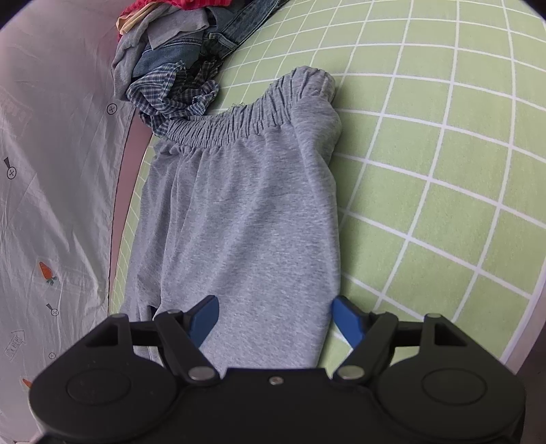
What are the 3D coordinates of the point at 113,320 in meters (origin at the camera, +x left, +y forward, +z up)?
(0.061, 0.076, -0.030)

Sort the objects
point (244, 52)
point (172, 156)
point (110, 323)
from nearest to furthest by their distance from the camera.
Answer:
point (110, 323) → point (244, 52) → point (172, 156)

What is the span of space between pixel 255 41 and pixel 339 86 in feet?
0.70

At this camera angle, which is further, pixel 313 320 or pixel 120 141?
pixel 120 141

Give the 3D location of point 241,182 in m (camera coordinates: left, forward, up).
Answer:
(0.035, 0.238, 0.052)

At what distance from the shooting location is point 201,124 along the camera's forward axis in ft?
1.02

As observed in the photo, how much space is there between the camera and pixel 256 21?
0.29m

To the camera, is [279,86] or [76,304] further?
[76,304]

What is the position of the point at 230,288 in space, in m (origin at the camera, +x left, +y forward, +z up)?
(0.045, 0.233, -0.047)

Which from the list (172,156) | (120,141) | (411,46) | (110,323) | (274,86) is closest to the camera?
(110,323)

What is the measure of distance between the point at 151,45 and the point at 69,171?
14.99 inches

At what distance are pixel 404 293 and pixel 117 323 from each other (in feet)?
0.48

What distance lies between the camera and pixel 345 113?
0.18m

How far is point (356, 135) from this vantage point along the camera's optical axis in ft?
0.57

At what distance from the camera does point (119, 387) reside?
1.73 inches

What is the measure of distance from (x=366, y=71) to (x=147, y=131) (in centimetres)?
55.3

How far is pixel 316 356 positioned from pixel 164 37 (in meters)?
0.45

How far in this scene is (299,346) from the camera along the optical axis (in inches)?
6.78

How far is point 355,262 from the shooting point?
0.535 ft

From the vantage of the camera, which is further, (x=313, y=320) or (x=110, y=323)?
(x=313, y=320)

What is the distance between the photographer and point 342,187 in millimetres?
177

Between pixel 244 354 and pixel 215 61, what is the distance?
1.389ft

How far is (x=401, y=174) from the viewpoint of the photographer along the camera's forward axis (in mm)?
148
